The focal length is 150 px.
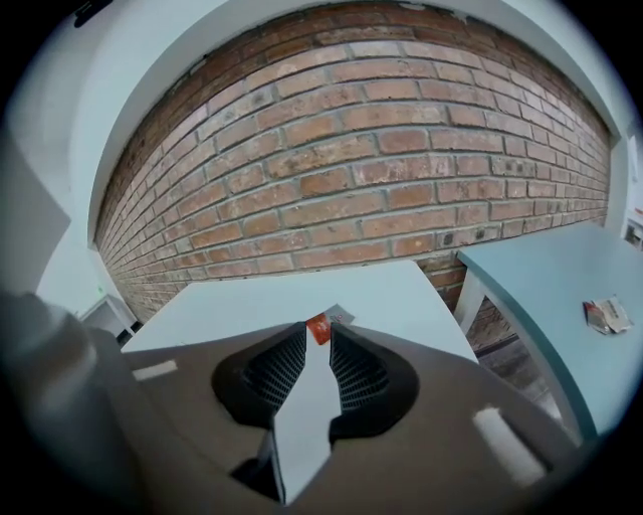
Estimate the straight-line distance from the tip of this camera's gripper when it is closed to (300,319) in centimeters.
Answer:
16.6

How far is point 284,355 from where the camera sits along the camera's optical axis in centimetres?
8.1

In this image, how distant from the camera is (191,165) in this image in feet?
1.012

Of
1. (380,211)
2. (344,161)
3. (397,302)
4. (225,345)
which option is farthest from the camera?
(380,211)

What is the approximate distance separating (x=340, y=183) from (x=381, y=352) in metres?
0.299

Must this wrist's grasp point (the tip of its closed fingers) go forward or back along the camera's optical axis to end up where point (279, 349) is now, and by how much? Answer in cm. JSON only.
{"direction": "back", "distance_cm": 3.0}

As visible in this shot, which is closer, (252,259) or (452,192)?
(452,192)

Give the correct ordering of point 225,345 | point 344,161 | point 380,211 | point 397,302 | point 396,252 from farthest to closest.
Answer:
point 396,252
point 380,211
point 344,161
point 397,302
point 225,345

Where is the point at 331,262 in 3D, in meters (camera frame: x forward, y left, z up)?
(0.375, -0.022, -0.023)

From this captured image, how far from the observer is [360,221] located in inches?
12.66

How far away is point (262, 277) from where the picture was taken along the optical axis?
42.9 cm

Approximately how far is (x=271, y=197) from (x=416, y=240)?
34.7 centimetres

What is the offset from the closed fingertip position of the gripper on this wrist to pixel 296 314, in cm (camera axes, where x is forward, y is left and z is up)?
(16.4, 4.0, -6.2)

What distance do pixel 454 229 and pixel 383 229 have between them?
0.180 metres

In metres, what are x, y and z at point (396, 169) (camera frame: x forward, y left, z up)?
(0.264, -0.148, 0.167)

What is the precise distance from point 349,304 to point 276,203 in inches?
10.39

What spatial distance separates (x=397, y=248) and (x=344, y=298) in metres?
0.173

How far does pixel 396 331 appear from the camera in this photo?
195 mm

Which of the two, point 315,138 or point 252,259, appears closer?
point 315,138

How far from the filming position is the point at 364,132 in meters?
0.243

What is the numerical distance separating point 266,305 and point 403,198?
1.214ft

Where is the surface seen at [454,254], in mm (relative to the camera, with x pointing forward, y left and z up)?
(315, -337, -5)

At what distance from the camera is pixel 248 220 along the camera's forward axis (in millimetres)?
358

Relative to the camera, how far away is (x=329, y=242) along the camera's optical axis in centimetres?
35.3

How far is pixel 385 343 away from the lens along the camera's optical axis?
74 millimetres

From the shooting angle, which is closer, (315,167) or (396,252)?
(315,167)

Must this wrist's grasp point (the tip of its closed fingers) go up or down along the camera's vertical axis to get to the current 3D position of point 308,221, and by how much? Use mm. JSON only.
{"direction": "up", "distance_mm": 123}
